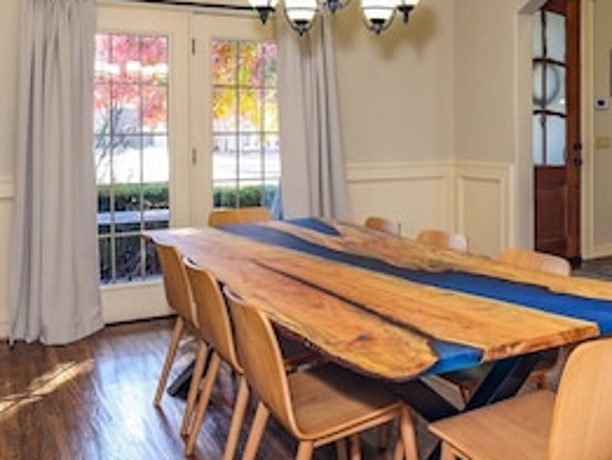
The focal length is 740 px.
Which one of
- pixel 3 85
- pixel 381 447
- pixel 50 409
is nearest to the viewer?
pixel 381 447

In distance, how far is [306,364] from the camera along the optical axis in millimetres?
2790

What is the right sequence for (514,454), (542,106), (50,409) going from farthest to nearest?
(542,106)
(50,409)
(514,454)

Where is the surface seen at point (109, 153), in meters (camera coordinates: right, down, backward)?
(-1.23, -0.50, -4.85)

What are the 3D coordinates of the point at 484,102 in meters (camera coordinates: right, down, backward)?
(1.37, -0.98, -5.48)

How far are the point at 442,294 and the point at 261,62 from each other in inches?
132

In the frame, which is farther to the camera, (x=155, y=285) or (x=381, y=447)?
(x=155, y=285)

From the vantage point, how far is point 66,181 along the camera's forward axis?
181 inches

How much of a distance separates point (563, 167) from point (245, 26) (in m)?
3.15

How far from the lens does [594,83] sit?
6.48 metres

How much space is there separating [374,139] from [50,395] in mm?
2947

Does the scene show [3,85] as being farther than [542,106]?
No

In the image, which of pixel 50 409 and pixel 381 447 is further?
pixel 50 409

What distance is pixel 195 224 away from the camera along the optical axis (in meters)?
5.14

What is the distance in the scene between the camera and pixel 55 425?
11.1 ft

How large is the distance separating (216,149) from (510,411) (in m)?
3.44

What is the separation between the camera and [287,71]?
513 cm

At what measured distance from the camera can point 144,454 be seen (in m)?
3.07

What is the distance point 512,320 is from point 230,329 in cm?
95

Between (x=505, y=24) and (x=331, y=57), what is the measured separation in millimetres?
1304

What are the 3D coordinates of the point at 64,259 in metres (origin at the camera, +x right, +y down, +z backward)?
(-1.41, 0.16, -4.65)

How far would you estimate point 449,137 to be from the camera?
231 inches

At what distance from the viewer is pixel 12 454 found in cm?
313
